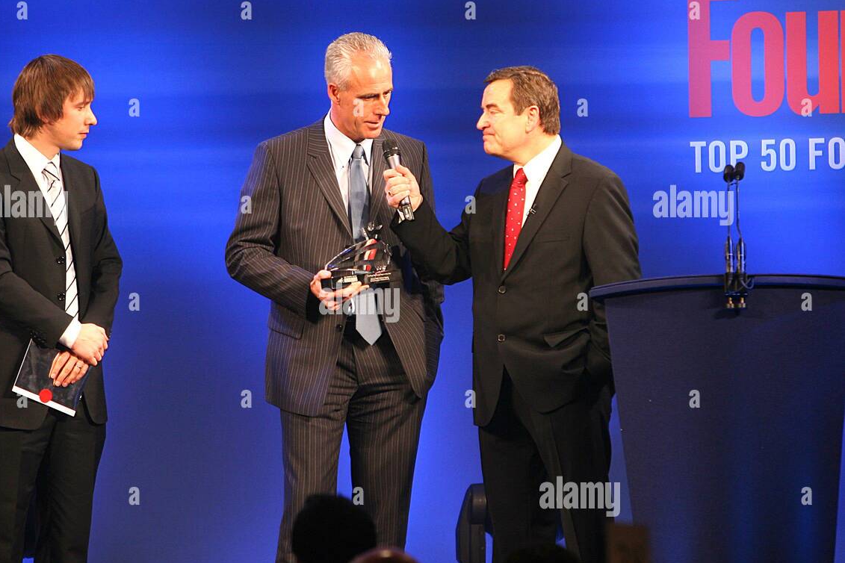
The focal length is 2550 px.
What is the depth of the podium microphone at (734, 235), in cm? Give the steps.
Opposite edges: (736, 162), (737, 310)
Real size across the line of sight ≈ 37.1 cm
Size in the image = √((737 - 736)² + (310 - 162)²) = 148 px
Depth = focal length × real size / size in the image = 2550 × 37.1 / 148 = 639.2 cm
